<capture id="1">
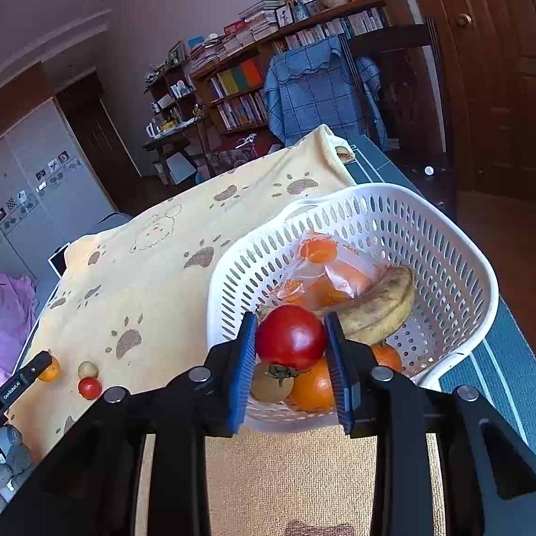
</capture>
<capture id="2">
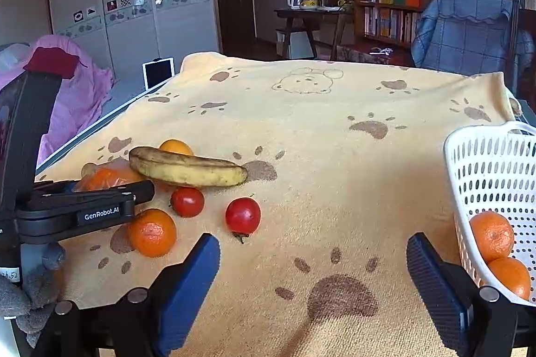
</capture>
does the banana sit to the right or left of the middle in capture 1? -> right
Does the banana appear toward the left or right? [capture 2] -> left
